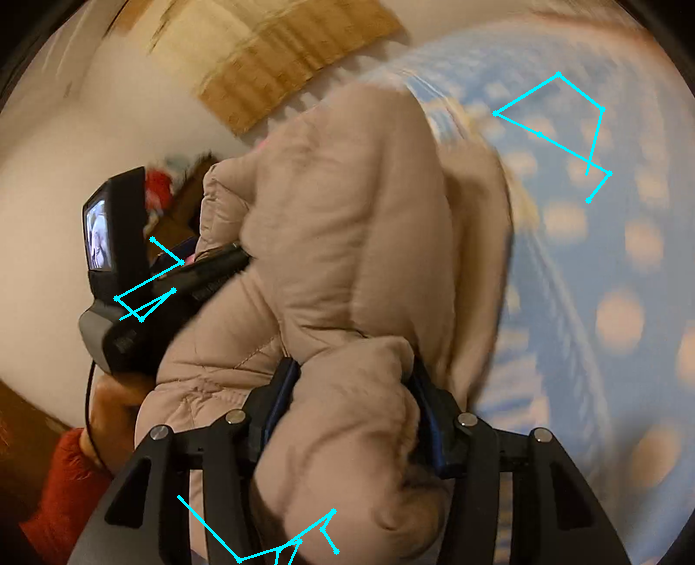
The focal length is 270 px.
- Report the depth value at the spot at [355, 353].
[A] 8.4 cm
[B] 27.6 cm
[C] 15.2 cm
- A
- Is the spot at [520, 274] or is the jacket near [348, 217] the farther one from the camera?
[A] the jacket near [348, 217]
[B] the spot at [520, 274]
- B
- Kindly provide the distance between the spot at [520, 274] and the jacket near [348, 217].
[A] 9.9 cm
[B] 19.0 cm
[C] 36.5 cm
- A
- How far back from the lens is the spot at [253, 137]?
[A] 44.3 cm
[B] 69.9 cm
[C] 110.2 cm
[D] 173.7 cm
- D
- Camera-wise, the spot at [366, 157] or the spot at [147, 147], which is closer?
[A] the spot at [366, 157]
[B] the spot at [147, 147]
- A
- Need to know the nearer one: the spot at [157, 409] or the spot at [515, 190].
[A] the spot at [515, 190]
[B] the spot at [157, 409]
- B
